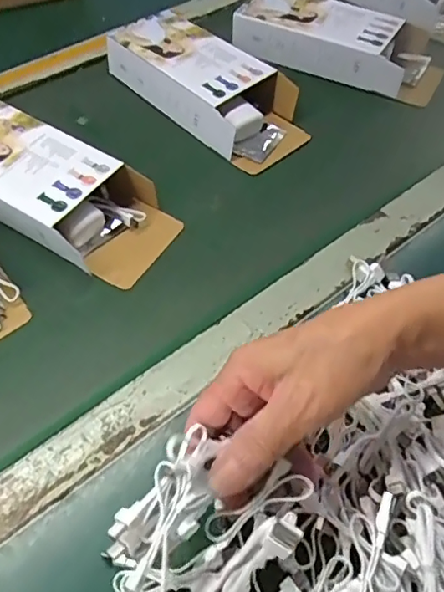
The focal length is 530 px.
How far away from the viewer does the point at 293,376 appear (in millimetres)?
272

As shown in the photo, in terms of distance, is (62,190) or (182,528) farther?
(62,190)

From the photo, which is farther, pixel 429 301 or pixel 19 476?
pixel 19 476

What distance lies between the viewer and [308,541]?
342mm

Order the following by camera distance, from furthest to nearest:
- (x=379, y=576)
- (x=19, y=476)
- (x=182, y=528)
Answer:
(x=19, y=476), (x=379, y=576), (x=182, y=528)

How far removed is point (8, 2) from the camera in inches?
28.13

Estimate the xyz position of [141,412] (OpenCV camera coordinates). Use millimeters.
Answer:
(-59, 84, 392)

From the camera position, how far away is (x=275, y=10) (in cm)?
63.8

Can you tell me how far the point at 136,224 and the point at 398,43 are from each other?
42.0cm

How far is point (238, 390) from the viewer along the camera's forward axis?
11.36 inches

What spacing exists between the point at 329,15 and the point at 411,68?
121 millimetres

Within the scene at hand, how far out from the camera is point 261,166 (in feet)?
1.788

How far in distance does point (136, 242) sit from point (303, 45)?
335mm

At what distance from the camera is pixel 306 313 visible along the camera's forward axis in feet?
1.463

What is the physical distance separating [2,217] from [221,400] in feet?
1.011

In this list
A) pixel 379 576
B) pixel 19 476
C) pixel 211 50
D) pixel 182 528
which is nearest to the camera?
pixel 182 528

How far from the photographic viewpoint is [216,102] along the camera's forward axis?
529 millimetres

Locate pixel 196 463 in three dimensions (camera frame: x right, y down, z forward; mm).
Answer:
(-13, 82, 269)

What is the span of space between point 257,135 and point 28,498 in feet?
1.355

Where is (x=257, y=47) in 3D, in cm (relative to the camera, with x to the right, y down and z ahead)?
(4.6, -31.8, 65.6)

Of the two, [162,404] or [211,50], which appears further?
[211,50]

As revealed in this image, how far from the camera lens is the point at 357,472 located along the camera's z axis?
357 millimetres

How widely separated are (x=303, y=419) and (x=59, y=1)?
73.4 cm
